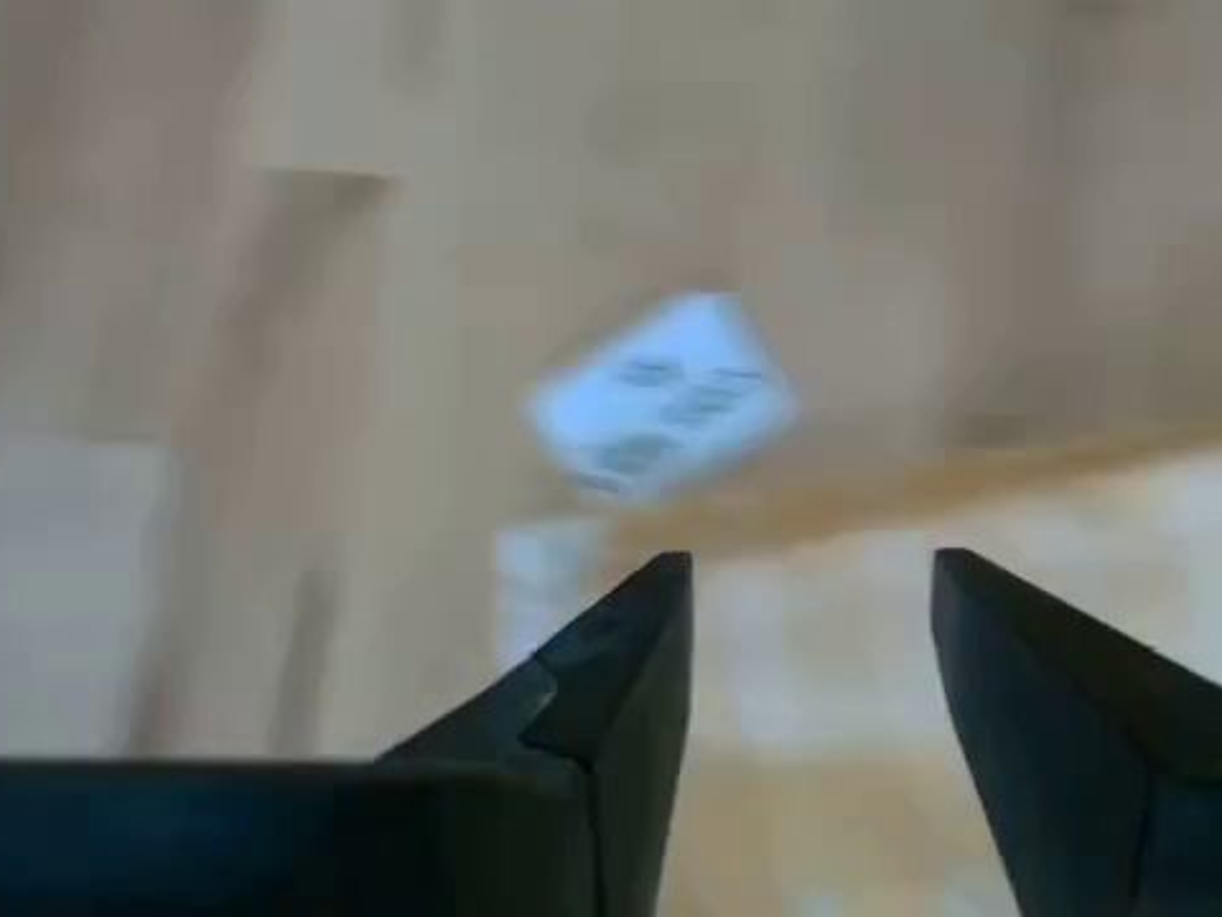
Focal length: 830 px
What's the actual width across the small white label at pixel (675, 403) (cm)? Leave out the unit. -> 5.3
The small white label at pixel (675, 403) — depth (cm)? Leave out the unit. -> 18.8
